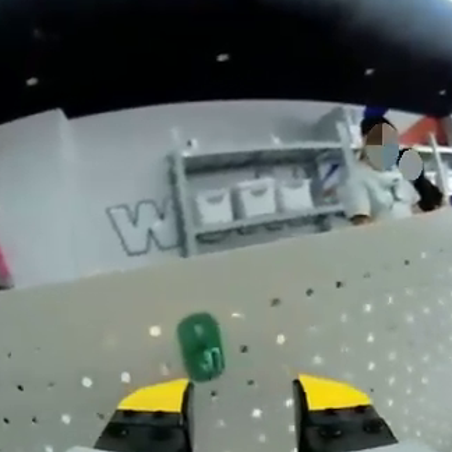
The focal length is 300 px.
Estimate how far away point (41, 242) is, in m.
2.12
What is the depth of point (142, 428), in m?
0.07
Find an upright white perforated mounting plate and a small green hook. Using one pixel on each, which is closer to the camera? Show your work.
Upright white perforated mounting plate: pixel (401, 306), depth ≈ 22.3 cm
Small green hook: pixel (200, 345), depth ≈ 17.3 cm
Comparison: 17.3 < 22.3
Answer: small green hook
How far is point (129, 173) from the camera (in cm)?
251.6
